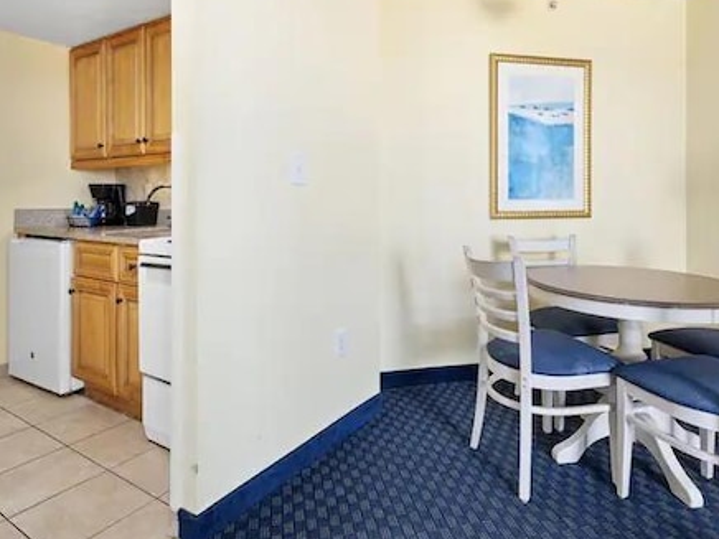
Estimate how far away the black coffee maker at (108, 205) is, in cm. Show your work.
Endpoints: (107, 182), (107, 225)
Physical size ~ 28.2 cm
Size in the image = 225 - 182 = 43 px
Focal length ~ 500 px
Distance = focal length * physical size / size in the image = 500 * 28.2 / 43 = 327.9 cm
